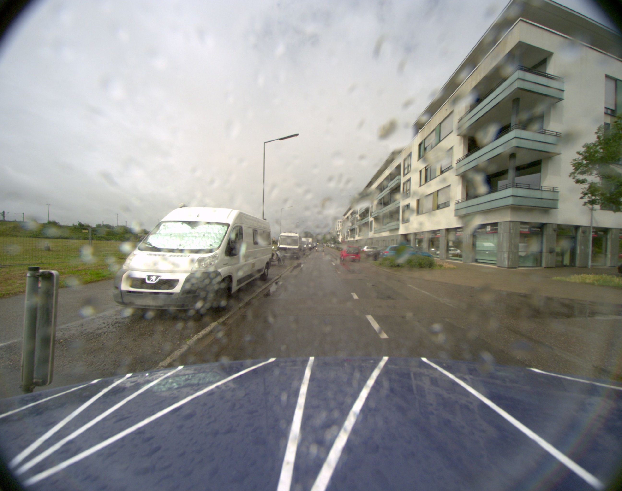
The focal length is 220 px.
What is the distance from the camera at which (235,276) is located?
5374 mm

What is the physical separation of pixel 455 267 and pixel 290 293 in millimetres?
12804

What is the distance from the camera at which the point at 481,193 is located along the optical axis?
19.7 metres

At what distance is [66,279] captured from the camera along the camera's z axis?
24.9 ft

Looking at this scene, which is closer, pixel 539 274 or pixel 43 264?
pixel 43 264

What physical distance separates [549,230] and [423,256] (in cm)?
804

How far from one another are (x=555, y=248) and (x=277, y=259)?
1915 centimetres

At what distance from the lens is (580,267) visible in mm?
15780

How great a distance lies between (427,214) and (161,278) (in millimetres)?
26902

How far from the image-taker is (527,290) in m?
8.68

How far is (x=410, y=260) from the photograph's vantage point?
581 inches

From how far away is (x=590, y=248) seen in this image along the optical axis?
15.5 metres

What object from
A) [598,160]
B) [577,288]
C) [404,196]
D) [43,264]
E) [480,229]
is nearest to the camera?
[598,160]

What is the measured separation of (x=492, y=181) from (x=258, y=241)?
834 inches

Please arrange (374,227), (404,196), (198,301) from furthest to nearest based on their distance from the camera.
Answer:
(374,227), (404,196), (198,301)

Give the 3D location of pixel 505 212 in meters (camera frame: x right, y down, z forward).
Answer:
(12.79, -2.34, 14.47)

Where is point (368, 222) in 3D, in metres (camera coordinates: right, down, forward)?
(15.88, -7.24, 61.38)

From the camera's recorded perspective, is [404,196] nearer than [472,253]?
No

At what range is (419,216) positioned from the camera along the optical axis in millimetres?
27420

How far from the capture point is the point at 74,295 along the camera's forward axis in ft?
19.6

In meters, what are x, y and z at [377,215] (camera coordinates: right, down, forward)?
(13.93, -6.91, 46.30)

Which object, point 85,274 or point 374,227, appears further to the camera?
point 374,227

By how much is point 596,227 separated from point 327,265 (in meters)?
19.9
